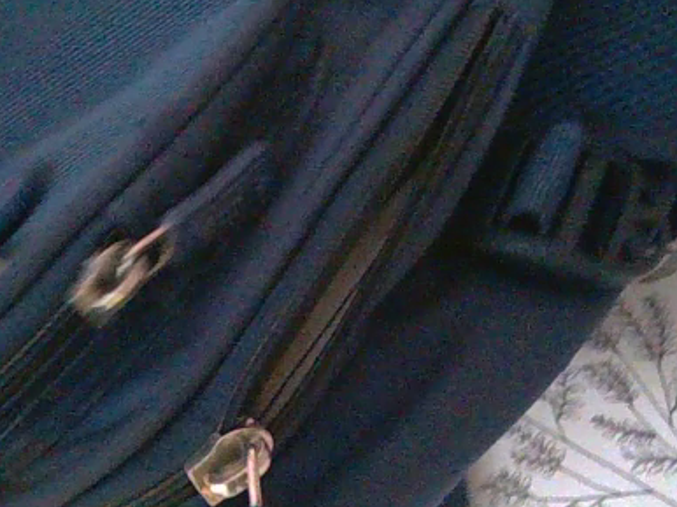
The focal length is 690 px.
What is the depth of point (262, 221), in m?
0.11
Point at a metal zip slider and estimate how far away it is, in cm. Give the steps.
Position in the image: (228, 465)
Endpoints: (228, 433), (231, 498)
Apparent size = √((231 − 228)² + (498 − 433)²) = 65 px
Physical size ≈ 1.0 cm
Depth = focal length × physical size ÷ apparent size = 690 × 1.0 ÷ 65 = 10.6 cm
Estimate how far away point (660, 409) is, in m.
0.20
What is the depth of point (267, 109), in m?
0.12
